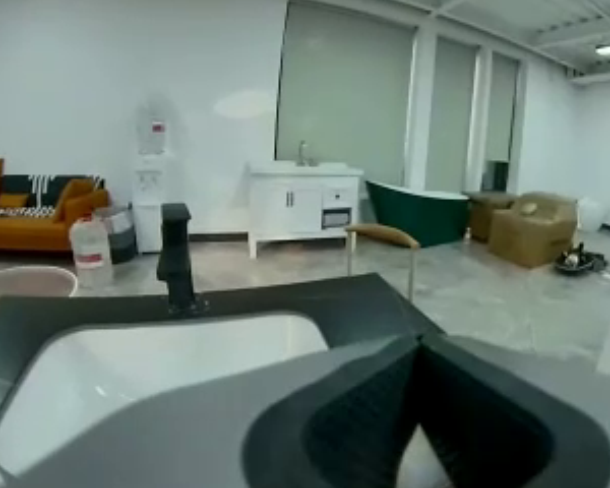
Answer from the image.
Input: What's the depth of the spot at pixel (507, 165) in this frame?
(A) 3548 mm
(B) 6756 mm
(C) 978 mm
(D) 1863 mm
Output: A
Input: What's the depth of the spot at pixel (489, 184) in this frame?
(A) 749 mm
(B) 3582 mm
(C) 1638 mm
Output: B
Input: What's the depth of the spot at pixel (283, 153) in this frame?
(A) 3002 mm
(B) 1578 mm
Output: A
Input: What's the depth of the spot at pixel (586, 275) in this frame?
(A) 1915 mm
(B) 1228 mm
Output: A
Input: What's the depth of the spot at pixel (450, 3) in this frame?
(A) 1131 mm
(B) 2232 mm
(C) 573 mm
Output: B
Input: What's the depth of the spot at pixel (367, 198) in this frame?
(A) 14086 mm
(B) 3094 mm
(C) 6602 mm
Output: B
